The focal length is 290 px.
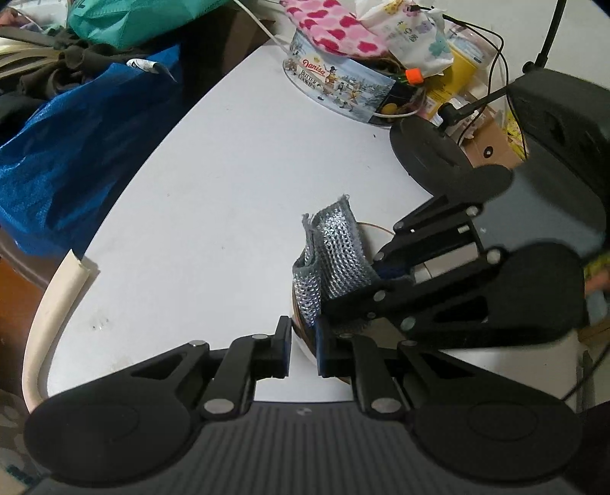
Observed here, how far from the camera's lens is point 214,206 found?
234 mm

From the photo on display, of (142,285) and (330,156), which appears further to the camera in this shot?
(330,156)

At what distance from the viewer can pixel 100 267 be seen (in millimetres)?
176

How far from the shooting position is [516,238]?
0.103 metres

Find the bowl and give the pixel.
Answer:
[300,335]

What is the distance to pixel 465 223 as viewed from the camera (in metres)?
0.132

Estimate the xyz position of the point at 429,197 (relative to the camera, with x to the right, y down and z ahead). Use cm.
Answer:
(17.0, -7.6, 35.2)

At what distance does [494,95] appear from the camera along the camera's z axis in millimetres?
324

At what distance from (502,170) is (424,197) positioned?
0.220 metres

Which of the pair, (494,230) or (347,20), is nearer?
(494,230)

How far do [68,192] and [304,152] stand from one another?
299 mm

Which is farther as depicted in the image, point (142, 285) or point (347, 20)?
point (347, 20)

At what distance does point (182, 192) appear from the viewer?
0.752ft

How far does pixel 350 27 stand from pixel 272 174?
24.5 cm

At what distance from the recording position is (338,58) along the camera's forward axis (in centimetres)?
29.9

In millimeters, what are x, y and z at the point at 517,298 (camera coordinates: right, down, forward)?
(84, 17, 87)

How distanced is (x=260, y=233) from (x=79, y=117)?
0.252 m

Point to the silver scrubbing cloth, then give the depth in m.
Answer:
[331, 259], 0.157 m

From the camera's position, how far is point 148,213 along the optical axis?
0.688 feet

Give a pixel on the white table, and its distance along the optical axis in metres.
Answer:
(214, 198), 0.238 metres
